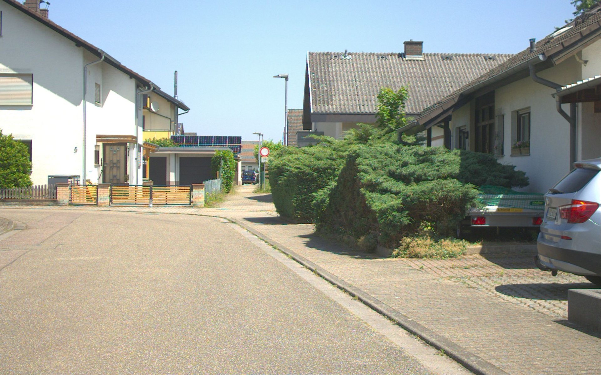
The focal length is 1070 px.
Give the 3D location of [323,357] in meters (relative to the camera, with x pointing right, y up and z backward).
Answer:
(0.21, -1.44, -8.89)

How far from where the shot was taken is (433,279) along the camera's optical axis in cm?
1494

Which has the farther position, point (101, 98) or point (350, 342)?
point (101, 98)

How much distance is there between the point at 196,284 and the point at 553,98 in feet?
32.2

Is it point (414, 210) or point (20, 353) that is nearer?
point (20, 353)

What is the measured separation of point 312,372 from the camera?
830 centimetres

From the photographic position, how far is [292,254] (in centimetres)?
1991

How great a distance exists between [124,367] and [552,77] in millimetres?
14841

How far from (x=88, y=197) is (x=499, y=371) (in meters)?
35.3

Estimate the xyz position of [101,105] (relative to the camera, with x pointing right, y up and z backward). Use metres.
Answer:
(-8.70, 3.43, -47.48)

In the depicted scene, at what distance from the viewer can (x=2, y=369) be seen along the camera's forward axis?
27.2 feet

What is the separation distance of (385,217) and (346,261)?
122 centimetres

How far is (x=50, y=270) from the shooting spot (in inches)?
632

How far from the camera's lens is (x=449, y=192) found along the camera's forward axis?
18.1m

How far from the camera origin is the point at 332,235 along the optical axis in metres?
24.0

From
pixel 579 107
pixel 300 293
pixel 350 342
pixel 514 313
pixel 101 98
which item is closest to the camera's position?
pixel 350 342

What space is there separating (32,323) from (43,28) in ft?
119

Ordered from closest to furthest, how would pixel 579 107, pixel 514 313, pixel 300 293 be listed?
pixel 514 313, pixel 300 293, pixel 579 107

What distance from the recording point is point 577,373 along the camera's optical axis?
8.23 metres

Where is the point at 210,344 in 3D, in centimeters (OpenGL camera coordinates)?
(-78, -142, -948)

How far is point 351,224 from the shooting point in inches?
887

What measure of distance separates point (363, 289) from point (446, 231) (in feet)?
17.2

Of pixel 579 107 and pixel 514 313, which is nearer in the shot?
pixel 514 313
